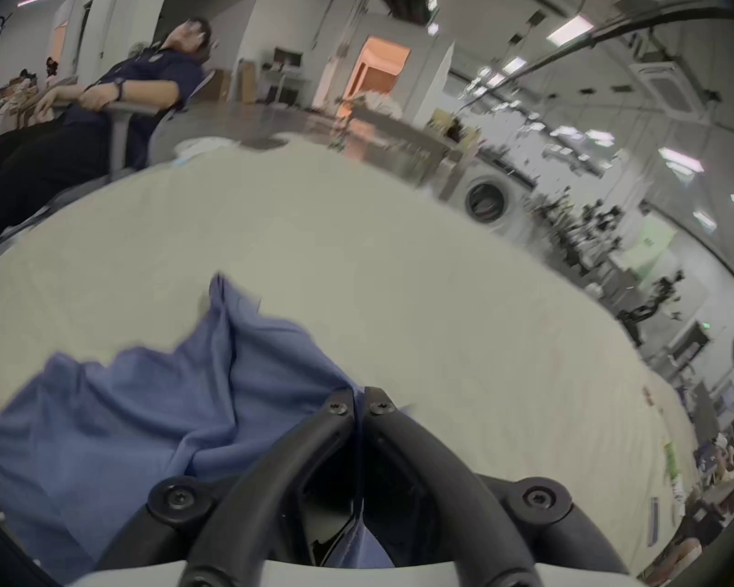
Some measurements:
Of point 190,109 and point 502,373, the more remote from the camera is point 190,109.
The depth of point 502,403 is 334 millimetres.
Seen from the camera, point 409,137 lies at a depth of 1690 millimetres.
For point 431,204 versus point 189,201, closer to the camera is point 189,201.
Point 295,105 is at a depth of 4699 millimetres.
